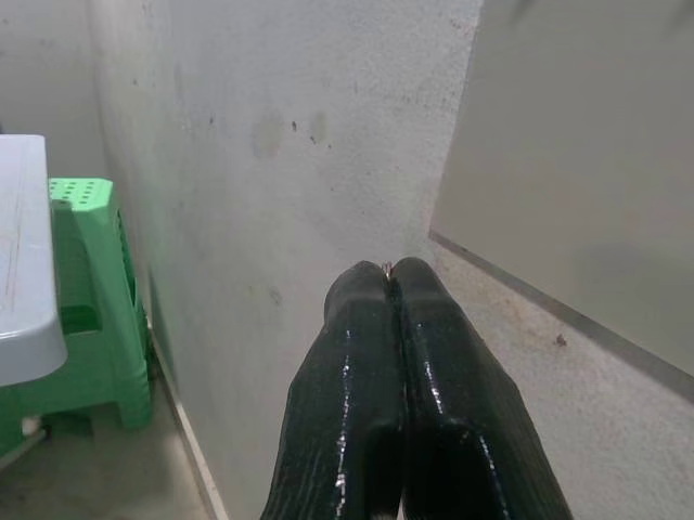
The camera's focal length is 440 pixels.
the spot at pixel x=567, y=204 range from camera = 180 mm
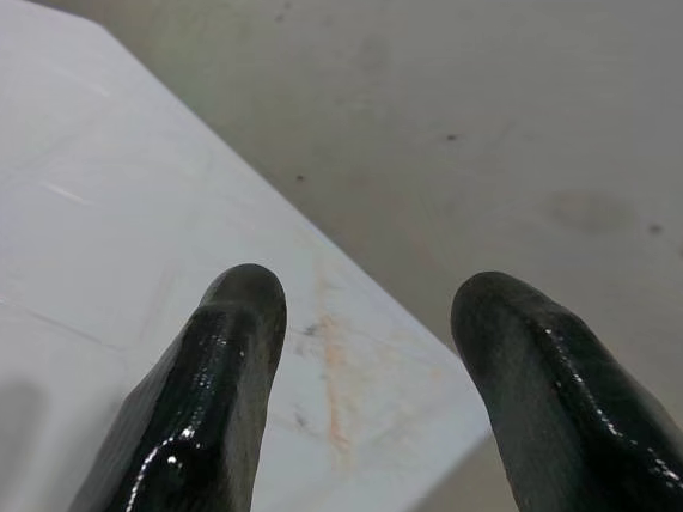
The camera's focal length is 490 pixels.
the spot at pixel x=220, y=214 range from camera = 375 mm
